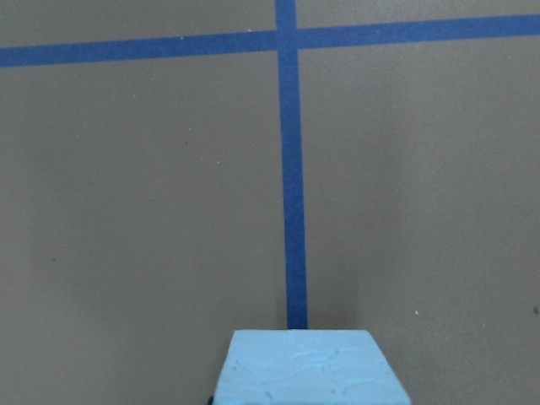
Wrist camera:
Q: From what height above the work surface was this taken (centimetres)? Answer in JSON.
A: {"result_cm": 19.0}
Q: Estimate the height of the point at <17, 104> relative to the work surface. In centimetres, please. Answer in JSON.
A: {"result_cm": 0.0}
